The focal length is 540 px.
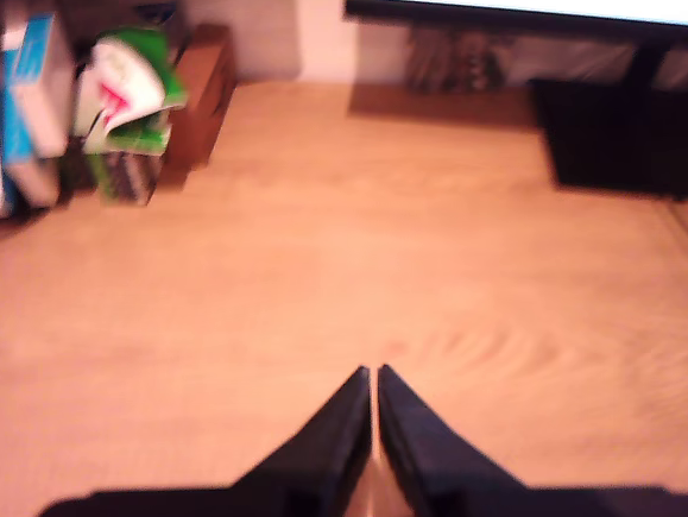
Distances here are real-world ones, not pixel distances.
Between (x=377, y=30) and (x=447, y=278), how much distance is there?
28.3cm

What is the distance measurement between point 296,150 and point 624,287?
280 mm

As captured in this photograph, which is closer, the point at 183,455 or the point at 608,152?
the point at 183,455

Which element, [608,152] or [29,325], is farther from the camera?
[608,152]

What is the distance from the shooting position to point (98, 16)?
0.502 m

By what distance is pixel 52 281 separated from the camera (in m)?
0.354

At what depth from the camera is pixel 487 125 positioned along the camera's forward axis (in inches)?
19.99

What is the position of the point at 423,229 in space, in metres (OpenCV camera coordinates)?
(0.059, -0.021, 0.399)

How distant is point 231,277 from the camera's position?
36.0cm

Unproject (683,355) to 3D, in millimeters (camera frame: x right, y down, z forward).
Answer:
(206, 59, 321)

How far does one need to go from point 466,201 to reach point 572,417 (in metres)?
0.192

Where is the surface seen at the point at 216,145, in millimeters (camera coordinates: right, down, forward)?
(-110, -98, 473)

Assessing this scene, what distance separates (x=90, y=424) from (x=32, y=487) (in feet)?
0.121

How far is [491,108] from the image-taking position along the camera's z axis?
1.740 ft

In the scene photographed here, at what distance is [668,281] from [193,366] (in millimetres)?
319

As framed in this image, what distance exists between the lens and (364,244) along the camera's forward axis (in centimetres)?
38.7

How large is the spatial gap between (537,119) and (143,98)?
0.353 m

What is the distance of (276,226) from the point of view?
39.8 centimetres

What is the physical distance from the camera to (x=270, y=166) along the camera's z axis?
452 mm

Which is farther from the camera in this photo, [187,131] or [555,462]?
[187,131]

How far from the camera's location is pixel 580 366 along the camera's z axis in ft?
1.033

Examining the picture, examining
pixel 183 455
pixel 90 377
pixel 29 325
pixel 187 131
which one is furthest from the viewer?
pixel 187 131

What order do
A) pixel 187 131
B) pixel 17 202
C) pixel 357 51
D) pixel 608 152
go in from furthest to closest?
pixel 357 51, pixel 608 152, pixel 187 131, pixel 17 202
